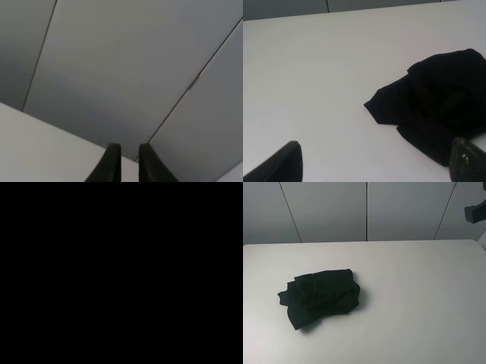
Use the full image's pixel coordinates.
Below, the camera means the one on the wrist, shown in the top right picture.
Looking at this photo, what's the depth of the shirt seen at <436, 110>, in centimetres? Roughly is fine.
About 39 cm
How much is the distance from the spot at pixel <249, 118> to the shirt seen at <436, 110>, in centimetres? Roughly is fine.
About 35 cm
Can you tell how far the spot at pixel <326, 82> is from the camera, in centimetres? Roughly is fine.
About 50 cm
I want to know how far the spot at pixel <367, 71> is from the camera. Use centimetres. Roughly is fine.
About 52 cm
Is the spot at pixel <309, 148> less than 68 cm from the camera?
Yes
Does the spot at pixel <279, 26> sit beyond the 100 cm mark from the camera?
No
